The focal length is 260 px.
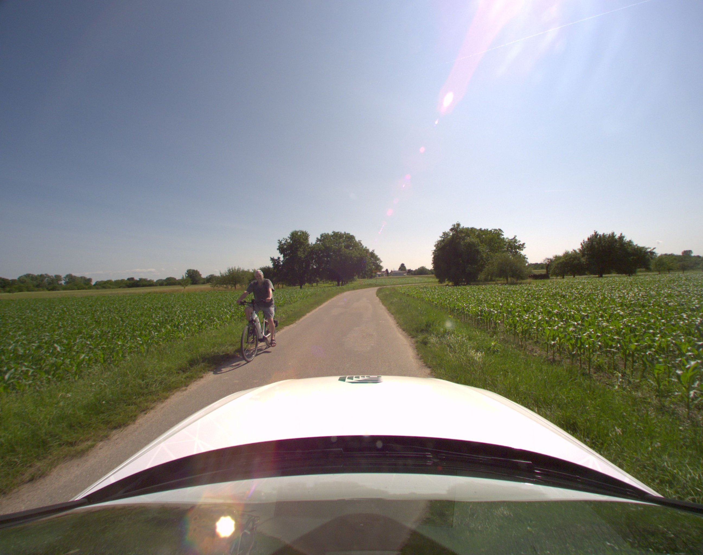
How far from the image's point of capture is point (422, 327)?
6756mm

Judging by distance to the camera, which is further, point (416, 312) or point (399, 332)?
point (416, 312)

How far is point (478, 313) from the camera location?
840 centimetres

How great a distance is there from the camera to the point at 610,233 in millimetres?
51641

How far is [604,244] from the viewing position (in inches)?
2016

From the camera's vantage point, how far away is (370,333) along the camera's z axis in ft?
23.7

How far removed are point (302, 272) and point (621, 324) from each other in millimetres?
54346

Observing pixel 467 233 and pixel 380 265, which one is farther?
pixel 380 265

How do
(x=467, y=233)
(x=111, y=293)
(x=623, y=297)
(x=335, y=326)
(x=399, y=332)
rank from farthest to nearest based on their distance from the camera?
1. (x=111, y=293)
2. (x=467, y=233)
3. (x=623, y=297)
4. (x=335, y=326)
5. (x=399, y=332)

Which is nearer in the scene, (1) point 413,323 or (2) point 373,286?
(1) point 413,323

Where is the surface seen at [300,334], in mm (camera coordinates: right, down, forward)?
(-1616, 1642, 7531)

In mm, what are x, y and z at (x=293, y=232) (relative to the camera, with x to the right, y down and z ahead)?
(-14405, -9913, 60619)

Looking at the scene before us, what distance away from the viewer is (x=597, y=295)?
16540 millimetres

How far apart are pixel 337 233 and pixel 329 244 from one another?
768 cm

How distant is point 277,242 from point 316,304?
49.3m

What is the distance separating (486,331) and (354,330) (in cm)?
378

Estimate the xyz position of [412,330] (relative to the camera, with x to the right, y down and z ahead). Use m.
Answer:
(1.49, 1.43, 6.99)

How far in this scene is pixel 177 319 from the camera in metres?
12.5

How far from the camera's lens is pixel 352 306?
46.1ft

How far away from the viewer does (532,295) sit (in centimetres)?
1611

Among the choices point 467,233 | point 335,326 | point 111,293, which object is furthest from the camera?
point 111,293

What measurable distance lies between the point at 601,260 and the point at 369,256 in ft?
148

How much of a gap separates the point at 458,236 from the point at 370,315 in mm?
35788
